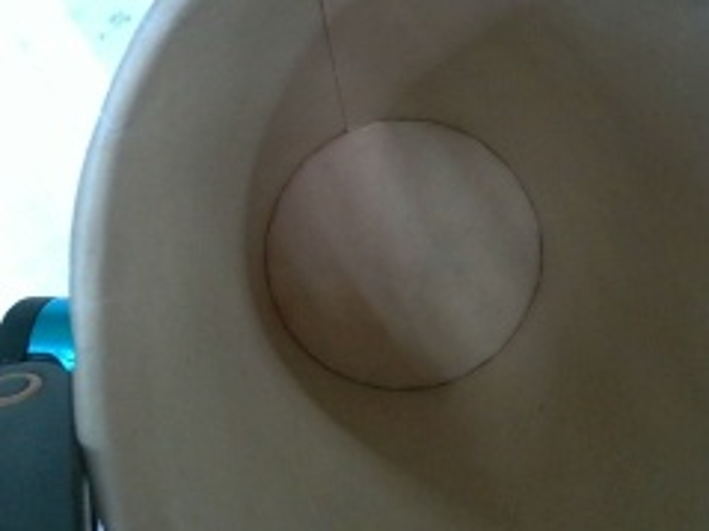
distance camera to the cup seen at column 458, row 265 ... 12 cm
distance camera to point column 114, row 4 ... 25 cm
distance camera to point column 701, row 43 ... 6 cm
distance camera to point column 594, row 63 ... 7 cm
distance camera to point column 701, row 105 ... 6 cm
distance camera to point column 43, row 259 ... 27 cm
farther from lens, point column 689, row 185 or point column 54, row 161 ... point column 54, row 161
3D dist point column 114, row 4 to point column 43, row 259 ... 11 cm
